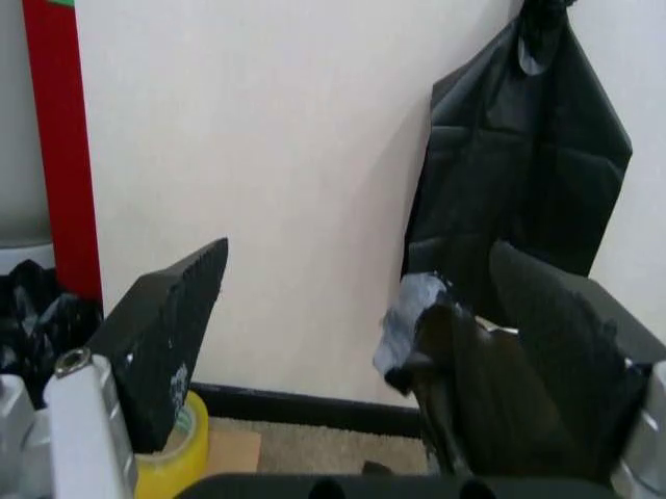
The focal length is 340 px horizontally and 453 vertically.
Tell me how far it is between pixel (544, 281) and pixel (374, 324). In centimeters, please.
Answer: 50.5 cm
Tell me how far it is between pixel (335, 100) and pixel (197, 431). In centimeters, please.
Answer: 40.7 cm
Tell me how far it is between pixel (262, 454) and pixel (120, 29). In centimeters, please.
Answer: 53.5 cm
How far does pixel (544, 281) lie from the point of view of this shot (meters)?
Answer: 0.096 m
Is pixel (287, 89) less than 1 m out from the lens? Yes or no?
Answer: yes
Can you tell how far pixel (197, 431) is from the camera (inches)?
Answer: 18.8 in
